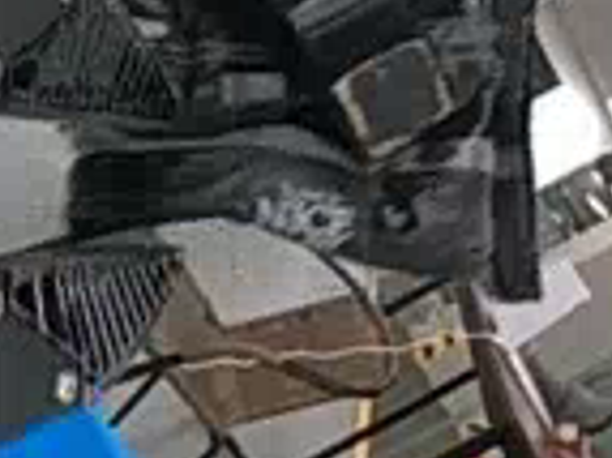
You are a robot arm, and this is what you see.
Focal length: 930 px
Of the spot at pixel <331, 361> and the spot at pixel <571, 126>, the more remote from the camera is the spot at pixel <571, 126>.
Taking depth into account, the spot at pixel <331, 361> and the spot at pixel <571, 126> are 6.56 meters apart.
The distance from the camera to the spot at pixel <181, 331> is 1.95 meters.
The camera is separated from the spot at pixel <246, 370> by 1.92 meters.
